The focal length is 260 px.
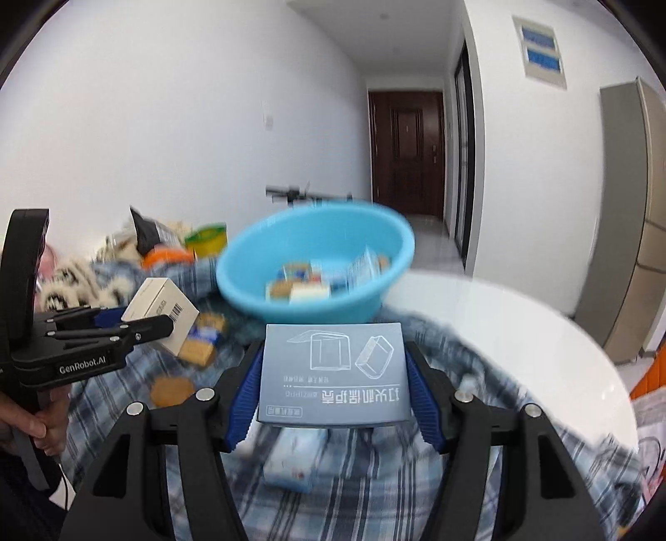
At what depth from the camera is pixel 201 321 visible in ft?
1.178

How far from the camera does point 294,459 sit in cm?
18.8

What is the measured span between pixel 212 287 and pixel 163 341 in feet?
0.755

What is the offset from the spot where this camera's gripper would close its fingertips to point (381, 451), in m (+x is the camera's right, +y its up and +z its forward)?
(0.047, -0.130, 0.074)

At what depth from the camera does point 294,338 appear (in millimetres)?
109

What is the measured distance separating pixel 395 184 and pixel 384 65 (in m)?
2.008

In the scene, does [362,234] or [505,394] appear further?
[362,234]

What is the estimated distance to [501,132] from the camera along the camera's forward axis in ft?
3.497

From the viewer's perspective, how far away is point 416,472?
0.182m

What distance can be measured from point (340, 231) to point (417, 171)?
3.866 m

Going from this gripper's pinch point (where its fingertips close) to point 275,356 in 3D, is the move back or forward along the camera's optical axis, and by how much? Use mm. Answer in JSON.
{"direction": "back", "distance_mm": 25}

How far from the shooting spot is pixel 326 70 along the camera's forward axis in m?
1.873

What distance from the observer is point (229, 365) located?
334 mm

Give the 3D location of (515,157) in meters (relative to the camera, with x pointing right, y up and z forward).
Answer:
(1.091, 0.723, 1.097)

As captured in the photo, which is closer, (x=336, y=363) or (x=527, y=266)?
(x=336, y=363)

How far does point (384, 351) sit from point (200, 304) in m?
0.385

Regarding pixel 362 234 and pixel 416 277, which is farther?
pixel 416 277

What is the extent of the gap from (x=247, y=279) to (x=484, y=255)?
5.026 feet

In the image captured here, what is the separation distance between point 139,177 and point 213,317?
71.0 centimetres

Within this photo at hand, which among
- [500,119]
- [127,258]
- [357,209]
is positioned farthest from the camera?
[500,119]

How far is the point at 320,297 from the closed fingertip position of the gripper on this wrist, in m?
0.242

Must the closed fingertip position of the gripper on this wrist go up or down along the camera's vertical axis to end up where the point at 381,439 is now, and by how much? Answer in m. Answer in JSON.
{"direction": "down", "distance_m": 0.119}

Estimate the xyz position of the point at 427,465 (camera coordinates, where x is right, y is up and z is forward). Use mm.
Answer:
(90, -176, 183)

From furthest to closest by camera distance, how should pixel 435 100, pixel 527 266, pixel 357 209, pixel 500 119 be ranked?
pixel 435 100, pixel 527 266, pixel 500 119, pixel 357 209

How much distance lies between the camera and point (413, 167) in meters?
3.719

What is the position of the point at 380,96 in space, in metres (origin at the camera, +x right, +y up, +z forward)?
(0.782, 2.955, 3.321)

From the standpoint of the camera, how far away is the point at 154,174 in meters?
0.716
